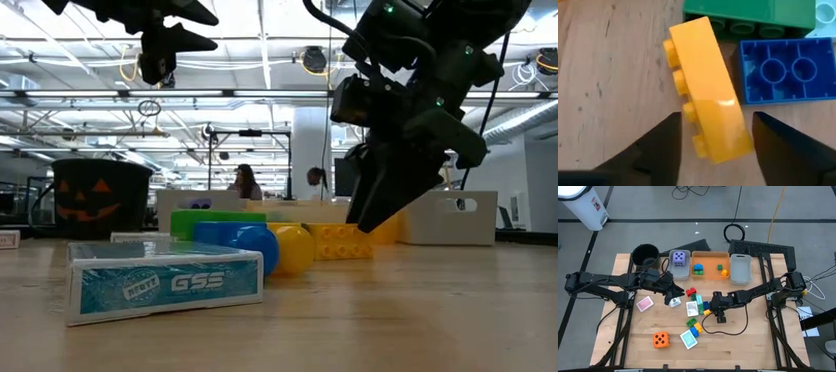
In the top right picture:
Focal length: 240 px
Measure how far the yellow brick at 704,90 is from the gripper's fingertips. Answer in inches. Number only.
0.6
